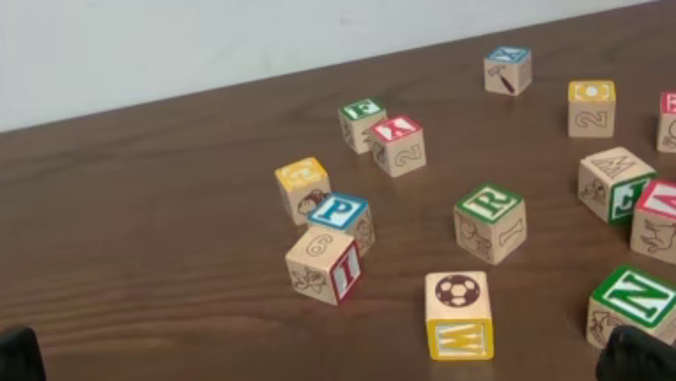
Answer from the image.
### How big is the gap between the gripper tips and the green-lettered cube at (x=636, y=300), in centimeters? Leave out the unit.
21.5

### Fingertips: closer than 10 centimeters to the blue-lettered cube at (x=340, y=215)?
no

